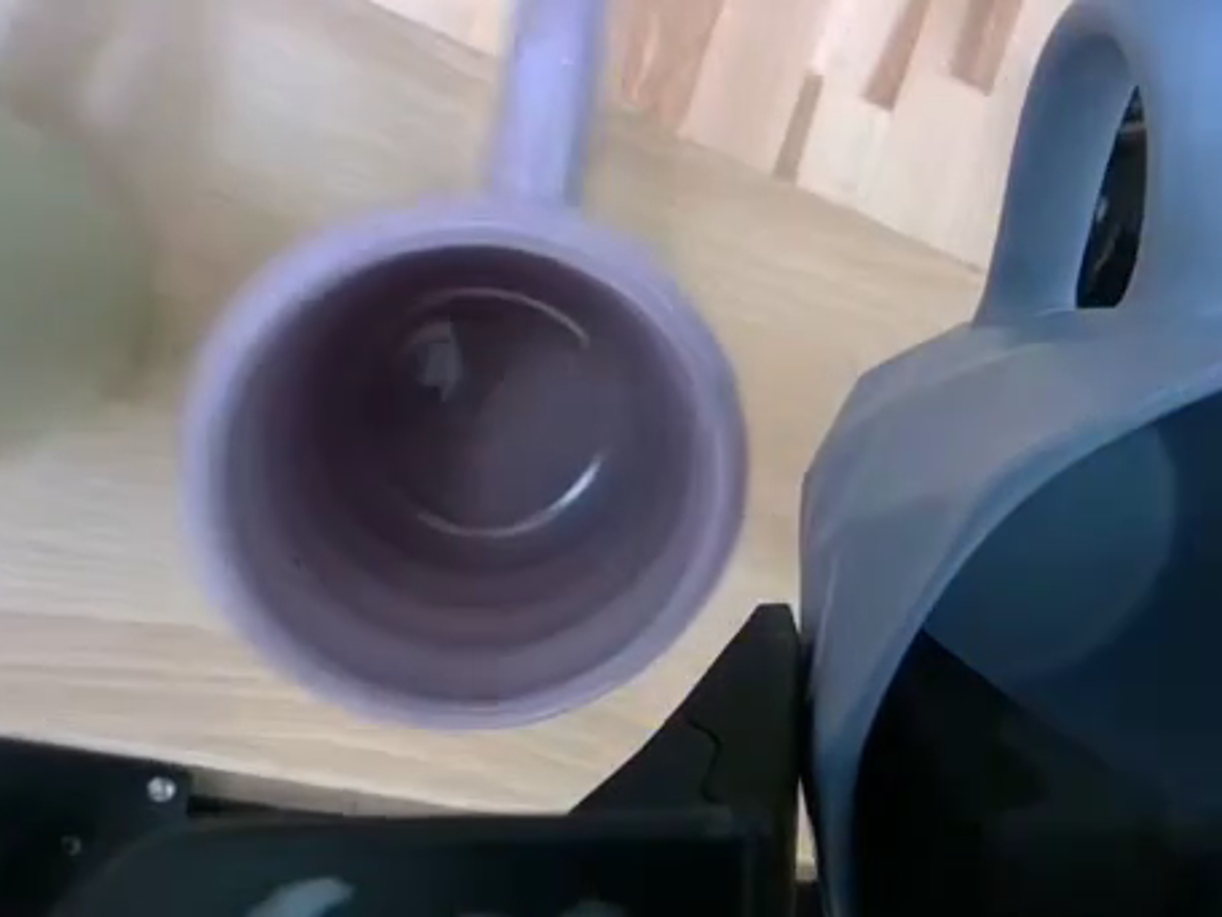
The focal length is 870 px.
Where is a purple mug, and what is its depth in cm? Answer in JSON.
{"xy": [470, 430], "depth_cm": 21.2}
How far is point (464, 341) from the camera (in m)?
0.207
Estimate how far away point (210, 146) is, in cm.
19.8
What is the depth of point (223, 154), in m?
0.199
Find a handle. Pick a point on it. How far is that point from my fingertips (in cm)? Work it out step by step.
Where the fingertips would meet: at (818, 643), depth ≈ 11.0 cm
Handle: at (548, 76), depth ≈ 21.7 cm
Forward = object depth − fingertip depth = 21.7 − 11.0 = 10.7 cm
Right of the fingertips ≈ -5.8 cm
Down from the fingertips ≈ -12.3 cm
Distance = √(forward² + right² + down²) = √(10.7² + (-5.8)² + (-12.3)²) = 17.3 cm
